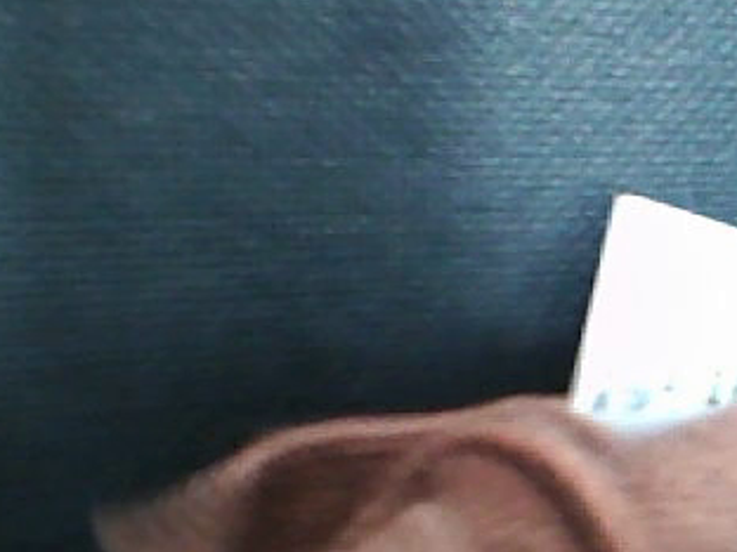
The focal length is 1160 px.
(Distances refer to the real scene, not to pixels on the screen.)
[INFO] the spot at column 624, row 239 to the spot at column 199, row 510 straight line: 53mm.
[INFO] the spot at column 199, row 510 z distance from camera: 110mm.
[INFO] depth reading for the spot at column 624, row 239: 127mm.
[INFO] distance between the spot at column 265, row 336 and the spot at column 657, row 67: 52mm.
